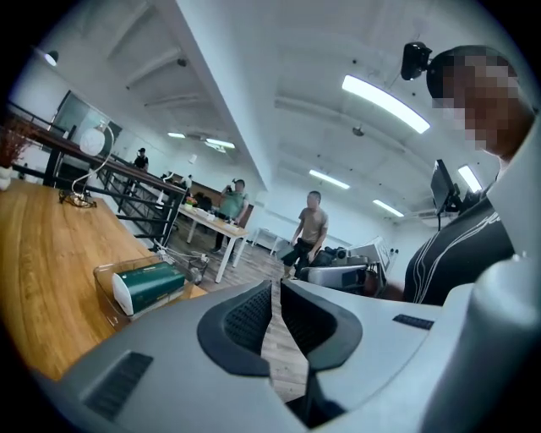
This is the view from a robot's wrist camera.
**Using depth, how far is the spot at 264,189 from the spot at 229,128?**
around 3.04 m

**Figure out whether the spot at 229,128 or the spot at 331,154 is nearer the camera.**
the spot at 229,128

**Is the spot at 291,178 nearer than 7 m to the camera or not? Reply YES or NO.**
YES

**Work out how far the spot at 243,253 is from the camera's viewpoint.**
around 3.48 m

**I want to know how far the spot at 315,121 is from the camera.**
around 2.49 m

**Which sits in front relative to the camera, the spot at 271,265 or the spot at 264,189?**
the spot at 271,265

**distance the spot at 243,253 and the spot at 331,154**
around 3.82 m

